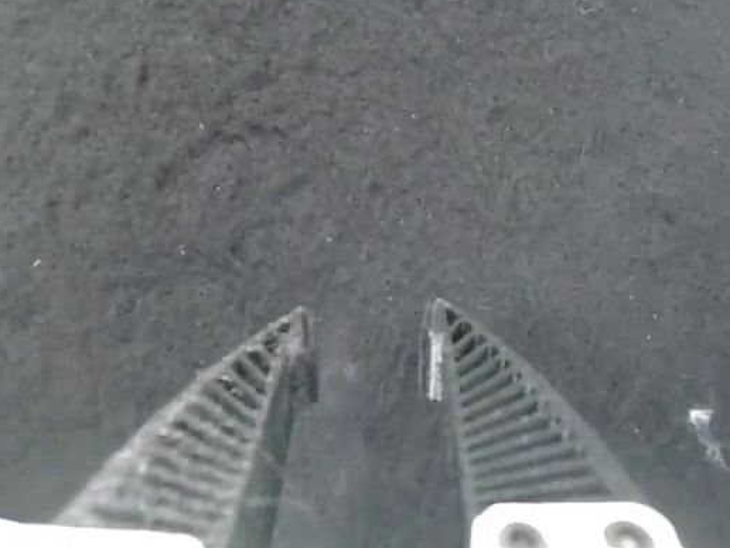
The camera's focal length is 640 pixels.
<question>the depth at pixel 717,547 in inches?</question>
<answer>about 6.2 inches</answer>
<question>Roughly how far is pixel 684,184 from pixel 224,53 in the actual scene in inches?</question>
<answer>about 5.4 inches</answer>
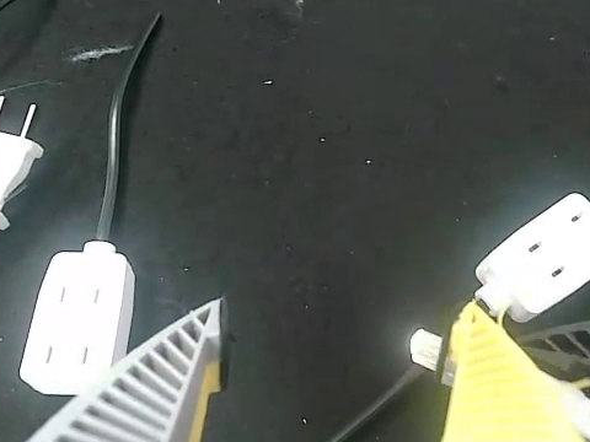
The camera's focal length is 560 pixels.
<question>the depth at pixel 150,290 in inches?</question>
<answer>about 8.7 inches</answer>
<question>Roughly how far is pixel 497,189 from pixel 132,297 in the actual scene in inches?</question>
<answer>about 6.3 inches</answer>
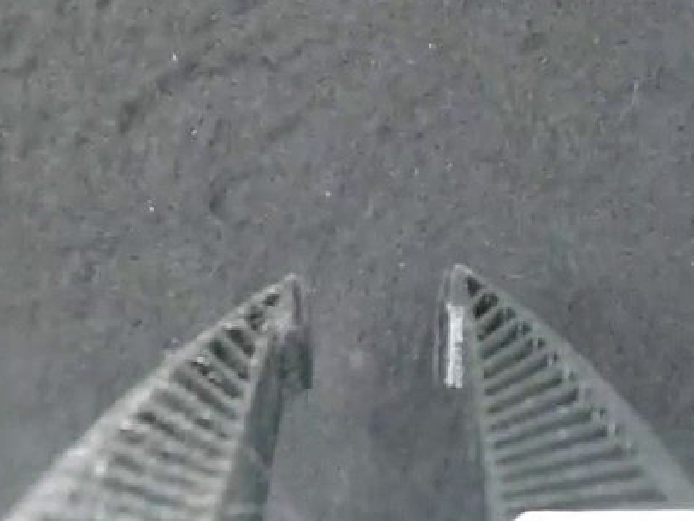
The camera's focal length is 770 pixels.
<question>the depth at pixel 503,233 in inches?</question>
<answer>about 6.7 inches</answer>
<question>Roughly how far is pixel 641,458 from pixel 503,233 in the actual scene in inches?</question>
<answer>about 3.3 inches</answer>
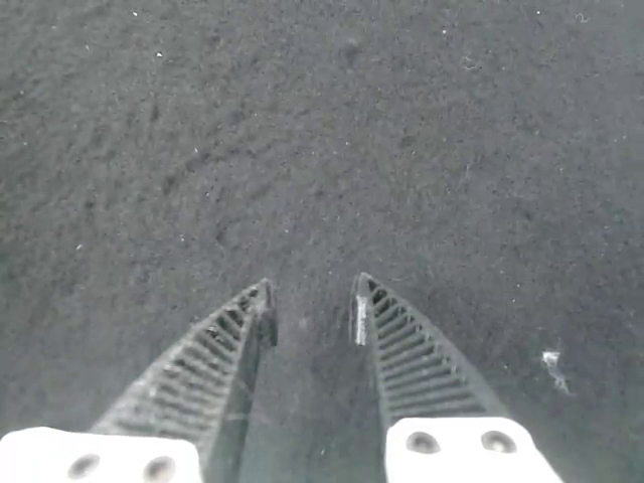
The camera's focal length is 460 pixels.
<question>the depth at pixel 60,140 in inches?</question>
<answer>about 6.9 inches</answer>
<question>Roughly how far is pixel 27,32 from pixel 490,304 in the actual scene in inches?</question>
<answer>about 8.5 inches</answer>
